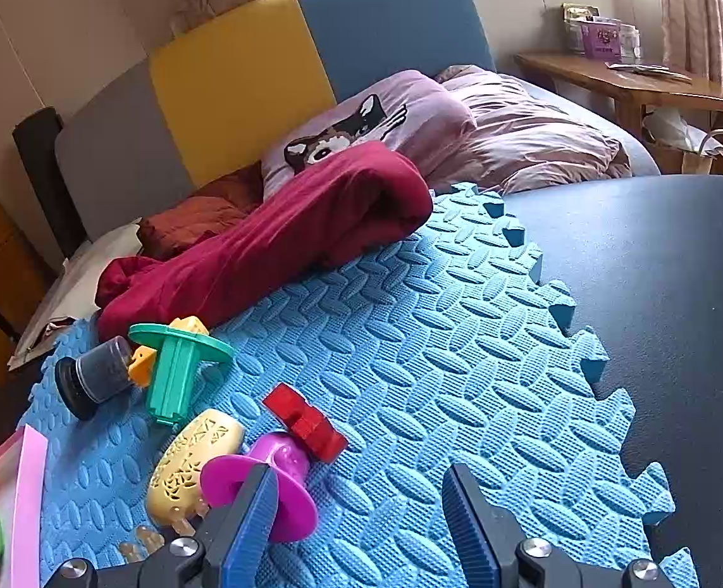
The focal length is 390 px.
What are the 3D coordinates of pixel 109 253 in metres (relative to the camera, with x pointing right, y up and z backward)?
(-0.489, 0.102, -0.645)

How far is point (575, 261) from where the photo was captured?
0.862ft

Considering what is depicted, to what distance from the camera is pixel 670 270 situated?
22.7 cm

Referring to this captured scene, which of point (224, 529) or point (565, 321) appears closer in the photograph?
point (224, 529)

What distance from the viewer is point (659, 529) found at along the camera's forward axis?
11.0 centimetres

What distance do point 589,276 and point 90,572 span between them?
0.304m

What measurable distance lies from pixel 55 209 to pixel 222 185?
2.040 ft

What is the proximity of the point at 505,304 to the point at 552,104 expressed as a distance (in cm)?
43.1

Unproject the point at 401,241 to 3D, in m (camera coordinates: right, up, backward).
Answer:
(0.033, 0.044, -0.319)

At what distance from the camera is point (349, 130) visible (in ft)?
2.088

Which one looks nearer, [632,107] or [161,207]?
[632,107]

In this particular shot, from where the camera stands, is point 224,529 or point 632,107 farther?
point 632,107

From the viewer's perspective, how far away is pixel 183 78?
2.404 ft

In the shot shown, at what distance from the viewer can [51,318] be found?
1.658 ft

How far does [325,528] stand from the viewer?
0.157 metres

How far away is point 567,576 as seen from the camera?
5.3 centimetres

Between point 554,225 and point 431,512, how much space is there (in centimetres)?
26.5

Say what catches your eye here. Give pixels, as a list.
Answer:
- dark desk [715,305]
